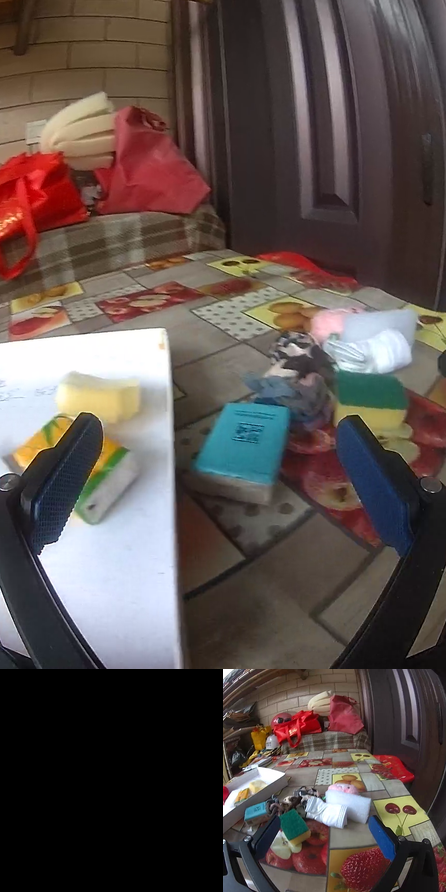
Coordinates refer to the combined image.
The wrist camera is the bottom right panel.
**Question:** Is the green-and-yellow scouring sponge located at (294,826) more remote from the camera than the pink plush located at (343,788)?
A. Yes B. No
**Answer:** B

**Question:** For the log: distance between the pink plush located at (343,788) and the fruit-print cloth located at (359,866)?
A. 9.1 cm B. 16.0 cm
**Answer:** B

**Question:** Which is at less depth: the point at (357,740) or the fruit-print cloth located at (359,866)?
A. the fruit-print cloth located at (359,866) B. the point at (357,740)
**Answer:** A

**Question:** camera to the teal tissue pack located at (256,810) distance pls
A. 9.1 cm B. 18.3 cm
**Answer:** B

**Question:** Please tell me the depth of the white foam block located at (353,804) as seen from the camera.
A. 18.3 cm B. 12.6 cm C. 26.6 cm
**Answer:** A

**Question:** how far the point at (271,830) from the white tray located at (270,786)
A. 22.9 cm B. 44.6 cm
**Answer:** A

